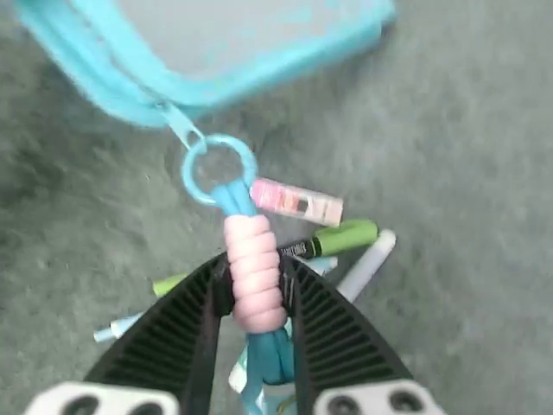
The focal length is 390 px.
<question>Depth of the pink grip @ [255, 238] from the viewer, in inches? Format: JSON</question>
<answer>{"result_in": 5.2}</answer>
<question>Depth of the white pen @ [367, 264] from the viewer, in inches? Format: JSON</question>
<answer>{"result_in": 9.8}</answer>
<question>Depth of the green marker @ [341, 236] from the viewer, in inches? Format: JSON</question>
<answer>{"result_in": 9.6}</answer>
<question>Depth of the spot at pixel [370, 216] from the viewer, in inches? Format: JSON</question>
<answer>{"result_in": 10.2}</answer>
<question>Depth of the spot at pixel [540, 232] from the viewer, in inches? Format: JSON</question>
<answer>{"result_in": 11.3}</answer>
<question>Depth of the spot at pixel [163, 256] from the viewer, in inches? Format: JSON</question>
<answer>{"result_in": 8.9}</answer>
